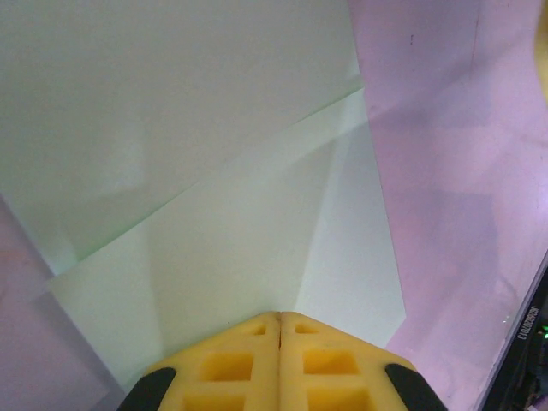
fingertip-to-paper at (215, 215) displacement (cm) ... 2 to the left, 4 up and 0 back
